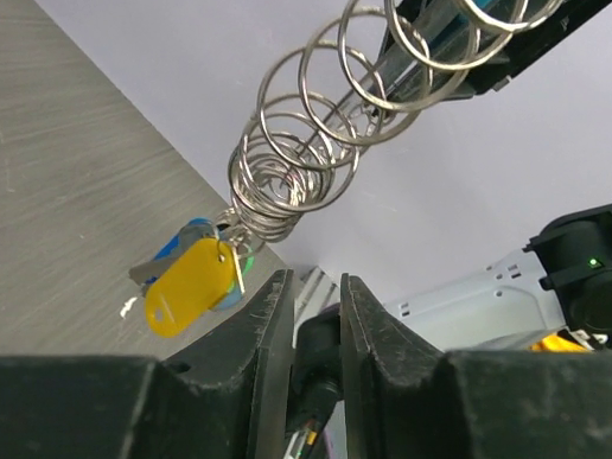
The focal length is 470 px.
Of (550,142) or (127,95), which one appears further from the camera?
(127,95)

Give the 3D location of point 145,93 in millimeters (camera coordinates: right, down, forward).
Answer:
(-260, -221, 759)

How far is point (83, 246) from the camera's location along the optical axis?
19.91 inches

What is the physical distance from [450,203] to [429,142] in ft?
0.328

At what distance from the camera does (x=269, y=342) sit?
0.305ft

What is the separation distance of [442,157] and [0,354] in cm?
58.6

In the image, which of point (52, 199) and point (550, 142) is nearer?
point (52, 199)

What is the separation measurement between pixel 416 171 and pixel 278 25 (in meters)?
0.299

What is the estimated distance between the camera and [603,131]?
24.18 inches

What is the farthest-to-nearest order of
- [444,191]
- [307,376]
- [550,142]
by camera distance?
[444,191], [550,142], [307,376]

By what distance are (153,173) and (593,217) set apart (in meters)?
0.543

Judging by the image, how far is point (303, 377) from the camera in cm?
45.4

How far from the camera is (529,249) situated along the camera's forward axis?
1.339ft

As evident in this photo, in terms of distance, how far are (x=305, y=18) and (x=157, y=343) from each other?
1.585 feet

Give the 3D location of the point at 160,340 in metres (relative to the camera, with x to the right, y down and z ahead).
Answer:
(-0.154, 0.118, 0.498)

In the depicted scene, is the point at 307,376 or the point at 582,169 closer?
the point at 307,376

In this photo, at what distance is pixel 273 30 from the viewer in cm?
68.4

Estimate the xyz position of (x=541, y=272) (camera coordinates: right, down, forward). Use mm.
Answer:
(200, 36, 387)

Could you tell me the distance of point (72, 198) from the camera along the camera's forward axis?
21.03 inches

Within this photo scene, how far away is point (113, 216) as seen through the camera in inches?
22.06

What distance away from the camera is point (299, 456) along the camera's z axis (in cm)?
53.0

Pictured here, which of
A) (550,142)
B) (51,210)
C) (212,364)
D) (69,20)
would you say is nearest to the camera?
(212,364)

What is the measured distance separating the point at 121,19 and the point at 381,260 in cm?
57.1
